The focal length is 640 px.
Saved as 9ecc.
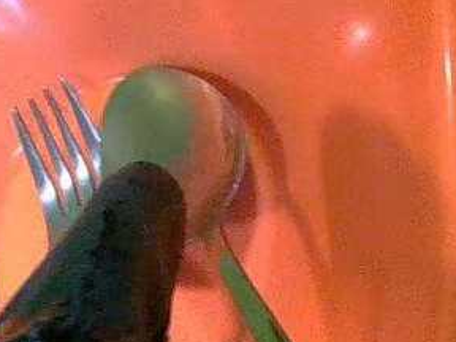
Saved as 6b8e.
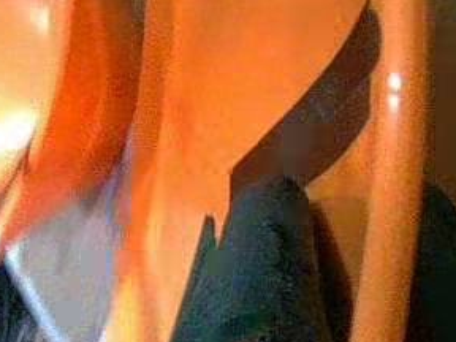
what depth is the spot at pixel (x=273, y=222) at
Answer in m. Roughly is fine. 0.07
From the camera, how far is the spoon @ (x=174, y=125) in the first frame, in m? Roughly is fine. 0.16
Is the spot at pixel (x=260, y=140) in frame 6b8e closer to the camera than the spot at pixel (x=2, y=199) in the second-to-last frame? yes
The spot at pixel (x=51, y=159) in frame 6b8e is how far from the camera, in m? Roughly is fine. 0.25
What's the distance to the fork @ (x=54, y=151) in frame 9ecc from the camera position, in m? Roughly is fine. 0.18
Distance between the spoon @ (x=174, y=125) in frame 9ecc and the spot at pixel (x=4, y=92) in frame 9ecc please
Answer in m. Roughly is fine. 0.07
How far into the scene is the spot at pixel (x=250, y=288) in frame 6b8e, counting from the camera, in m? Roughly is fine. 0.07
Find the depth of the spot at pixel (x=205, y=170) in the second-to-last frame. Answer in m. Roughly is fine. 0.15
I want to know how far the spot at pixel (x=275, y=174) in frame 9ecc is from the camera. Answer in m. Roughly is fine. 0.15
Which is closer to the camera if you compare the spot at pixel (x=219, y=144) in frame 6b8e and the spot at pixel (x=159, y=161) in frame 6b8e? spot at pixel (x=219, y=144) in frame 6b8e
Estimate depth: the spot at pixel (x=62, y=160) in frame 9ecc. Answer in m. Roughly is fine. 0.18
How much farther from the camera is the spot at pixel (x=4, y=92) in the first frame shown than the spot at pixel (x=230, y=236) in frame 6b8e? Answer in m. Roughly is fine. 0.12
